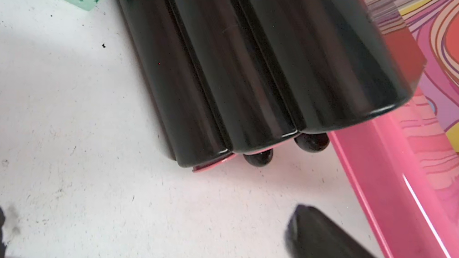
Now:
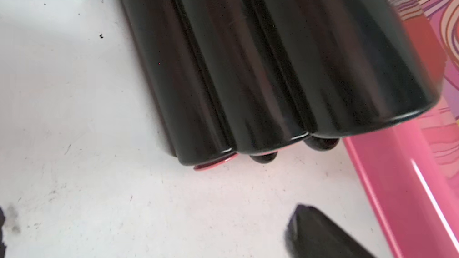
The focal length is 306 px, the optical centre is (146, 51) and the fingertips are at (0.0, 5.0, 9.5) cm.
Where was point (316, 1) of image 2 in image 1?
[301, 10]
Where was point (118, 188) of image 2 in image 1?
[121, 188]
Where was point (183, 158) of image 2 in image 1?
[181, 160]
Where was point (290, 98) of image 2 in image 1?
[280, 99]
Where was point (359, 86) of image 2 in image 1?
[341, 85]
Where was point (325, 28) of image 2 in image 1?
[309, 33]
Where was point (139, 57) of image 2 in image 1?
[140, 65]
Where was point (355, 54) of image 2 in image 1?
[336, 57]
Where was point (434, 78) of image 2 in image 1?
[409, 76]
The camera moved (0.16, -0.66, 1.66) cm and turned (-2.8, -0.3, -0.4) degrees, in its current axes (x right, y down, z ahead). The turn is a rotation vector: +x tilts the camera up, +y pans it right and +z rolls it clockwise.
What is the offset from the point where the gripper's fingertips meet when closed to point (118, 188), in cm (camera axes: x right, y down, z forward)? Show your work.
In image 1: (121, 188)
Lens distortion: small
With the camera's turn undone = (121, 188) rotated by (2.8, 0.3, 0.4) degrees = (122, 170)
Disparity in y = 170 − 188 = -18 px
Pixels from centre = 170 − 51 = 119 px
Depth = (focal length × move down − pixels from centre × move ahead) / disparity = (306 × (-0.66) − 119 × 1.66) / (-18) = (-201.96 − 197.54) / (-18) = -399.5 / (-18) = 22.2 cm
Right of the camera ≈ -2.0 cm
Down from the camera ≈ 9.3 cm
Offset = (right, down, depth) − fingertips = (-2.0, 9.3, 22.2) − (0.0, 5.0, 9.5) = (-2.0, 4.3, 12.7) cm
Between the fingers? no
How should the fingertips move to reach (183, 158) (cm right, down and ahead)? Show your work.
In image 1: (181, 160)
Lens distortion: small
With the camera's turn undone = (181, 160) rotated by (2.8, 0.3, 0.4) degrees = (181, 144)
Disparity in y = 144 − 158 = -14 px
Pixels from centre = 144 − 51 = 93 px
Depth = (focal length × move down − pixels from centre × move ahead) / disparity = (306 × (-0.66) − 93 × 1.66) / (-14) = (-201.96 − 154.38) / (-14) = -356.34 / (-14) = 25.5 cm
Right of the camera ≈ 3.0 cm
Down from the camera ≈ 8.3 cm
Offset = (right, down, depth) − fingertips = (3.0, 8.3, 25.5) − (0.0, 5.0, 9.5) = (3.0, 3.3, 16.0) cm
Between the fingers? no
